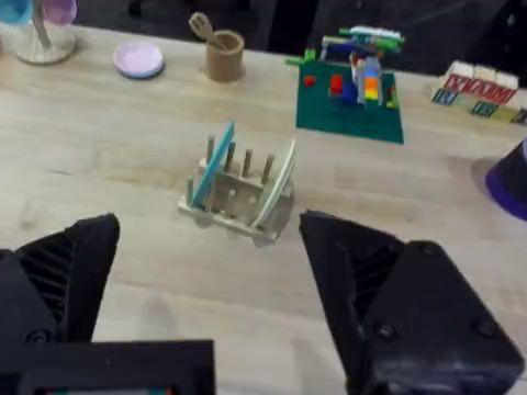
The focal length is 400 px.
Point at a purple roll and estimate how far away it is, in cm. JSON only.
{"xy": [520, 175], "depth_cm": 50.3}
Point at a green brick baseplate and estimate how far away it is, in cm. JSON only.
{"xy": [350, 99], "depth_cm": 61.3}
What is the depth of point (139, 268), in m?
0.46
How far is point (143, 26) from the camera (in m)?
2.04
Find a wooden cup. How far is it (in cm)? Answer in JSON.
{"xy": [225, 55], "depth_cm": 60.3}
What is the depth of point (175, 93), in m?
0.63
